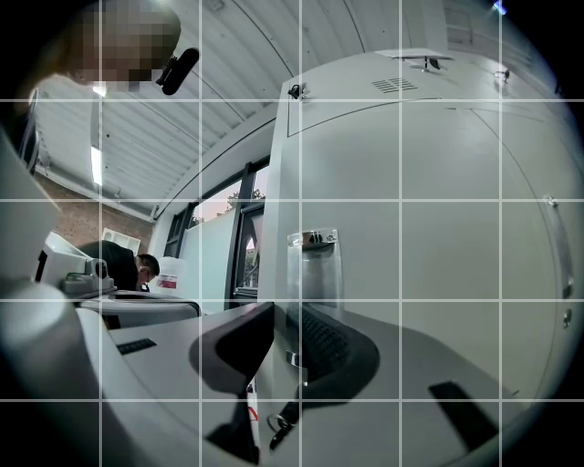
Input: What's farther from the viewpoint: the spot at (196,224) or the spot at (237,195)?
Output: The spot at (196,224)
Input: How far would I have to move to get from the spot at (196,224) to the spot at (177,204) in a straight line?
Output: 0.99 metres
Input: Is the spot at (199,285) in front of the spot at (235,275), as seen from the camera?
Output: No
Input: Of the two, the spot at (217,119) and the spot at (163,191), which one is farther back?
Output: The spot at (163,191)
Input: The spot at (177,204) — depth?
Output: 2.39 metres
